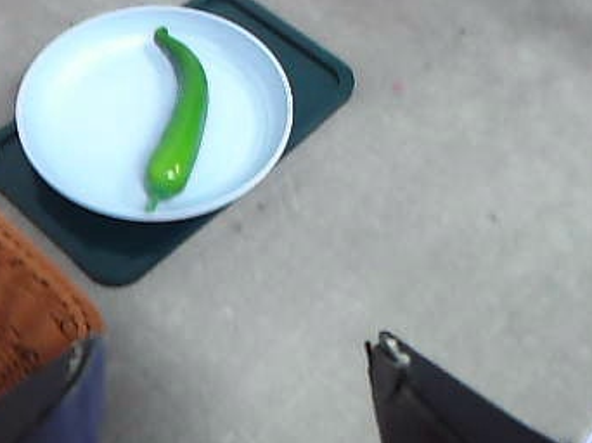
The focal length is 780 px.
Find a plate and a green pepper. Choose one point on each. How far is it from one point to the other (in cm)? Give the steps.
Plate: pixel (97, 92), depth ≈ 61.8 cm
Green pepper: pixel (170, 165), depth ≈ 55.0 cm
Difference across the image ≈ 8.7 cm
Depth difference = 61.8 − 55.0 = 6.8 cm
Straight-line distance = √(difference across the image² + depth difference²) = √(8.7² + 6.8²) = 11.0 cm
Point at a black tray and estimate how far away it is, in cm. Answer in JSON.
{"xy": [116, 251], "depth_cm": 53.8}
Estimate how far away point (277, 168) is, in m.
0.585
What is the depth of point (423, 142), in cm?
60.2
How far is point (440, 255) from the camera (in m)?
0.547
